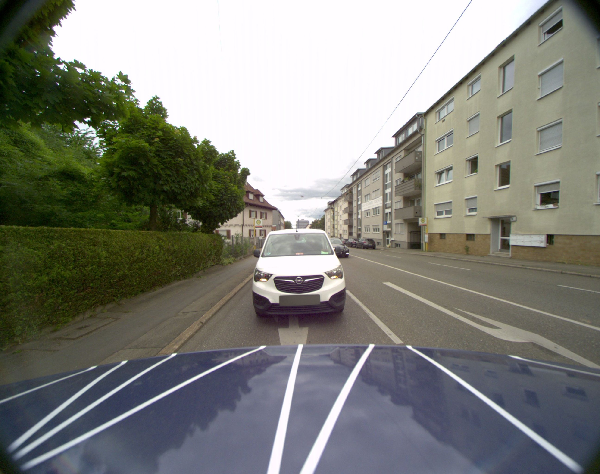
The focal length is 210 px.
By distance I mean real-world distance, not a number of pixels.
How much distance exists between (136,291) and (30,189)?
7.14 meters

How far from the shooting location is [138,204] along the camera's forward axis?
17.3ft

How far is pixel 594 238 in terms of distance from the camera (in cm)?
913

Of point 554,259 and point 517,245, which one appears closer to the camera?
point 554,259

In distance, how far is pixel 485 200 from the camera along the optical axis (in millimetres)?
14313

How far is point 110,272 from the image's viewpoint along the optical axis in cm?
417

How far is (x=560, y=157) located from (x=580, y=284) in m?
7.27

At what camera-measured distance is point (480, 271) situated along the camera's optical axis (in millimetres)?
9497

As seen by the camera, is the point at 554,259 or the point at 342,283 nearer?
the point at 342,283

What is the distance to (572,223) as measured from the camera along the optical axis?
32.3 ft

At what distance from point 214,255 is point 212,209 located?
2079mm

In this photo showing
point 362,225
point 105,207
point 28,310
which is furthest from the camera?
point 362,225

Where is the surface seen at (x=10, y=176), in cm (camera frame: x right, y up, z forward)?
(-976, 210, 706)

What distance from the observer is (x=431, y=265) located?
11429 millimetres

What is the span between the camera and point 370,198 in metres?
35.9

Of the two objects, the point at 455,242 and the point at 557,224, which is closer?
the point at 557,224

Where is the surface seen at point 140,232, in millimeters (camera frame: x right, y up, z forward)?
(-7839, 322, 10277)

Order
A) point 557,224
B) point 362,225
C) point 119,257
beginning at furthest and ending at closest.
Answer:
1. point 362,225
2. point 557,224
3. point 119,257

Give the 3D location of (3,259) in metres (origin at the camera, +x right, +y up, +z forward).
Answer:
(-3.84, -0.26, 2.72)

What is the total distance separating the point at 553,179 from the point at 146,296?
58.7ft

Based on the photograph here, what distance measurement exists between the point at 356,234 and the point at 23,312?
44341 millimetres

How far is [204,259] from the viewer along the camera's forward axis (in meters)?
8.54

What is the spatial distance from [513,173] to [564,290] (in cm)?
965
